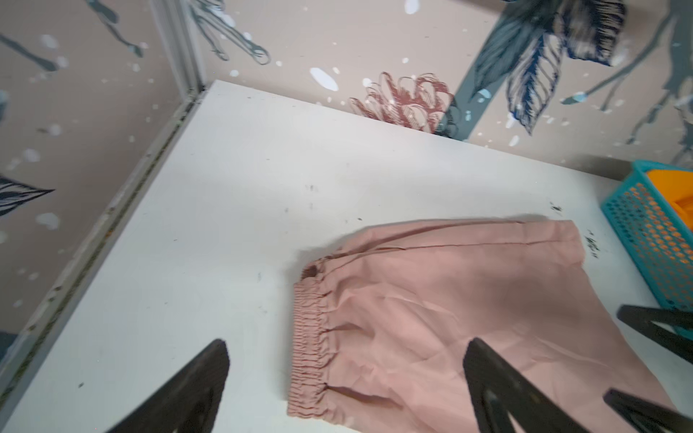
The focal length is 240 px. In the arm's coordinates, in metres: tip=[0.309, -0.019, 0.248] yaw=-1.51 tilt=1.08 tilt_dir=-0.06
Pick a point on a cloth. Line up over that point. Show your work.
Cloth: pixel (417, 287)
Where the gripper would land: (301, 376)
Error right in the picture ~ 0.148 m
Error up in the picture ~ 0.095 m
Picture right, in the arm's axes = (cos(yaw), sin(yaw)) = (cos(-1.51), sin(-1.51)) = (0.061, -0.998)
Picture up, in the arm's axes = (-sin(yaw), cos(yaw)) = (0.998, 0.061)
Move = error right * picture right + error up * picture up = 0.148 * (0.061, -0.998) + 0.095 * (0.998, 0.061) = (0.104, -0.142) m
Target = tip + move = (0.309, -0.019) + (0.104, -0.142) = (0.413, -0.161) m
Length of the move = sqrt(0.104**2 + (-0.142)**2) = 0.176 m
Already lined up (within 0.02 m)? 0.176 >= 0.02, so no
